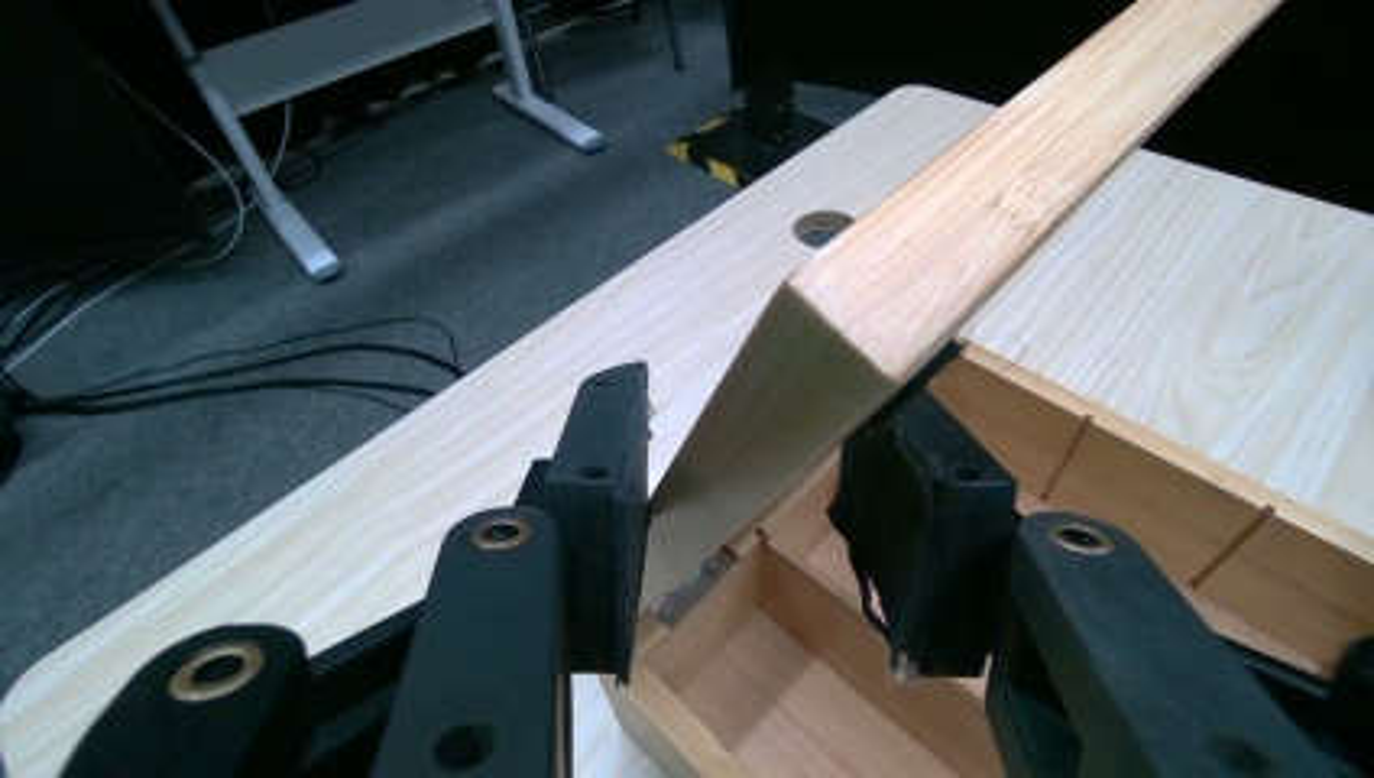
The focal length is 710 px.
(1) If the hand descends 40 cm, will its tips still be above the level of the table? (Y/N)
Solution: N
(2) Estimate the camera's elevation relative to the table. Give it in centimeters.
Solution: 32.1 cm
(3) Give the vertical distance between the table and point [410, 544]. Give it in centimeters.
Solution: 0.0 cm
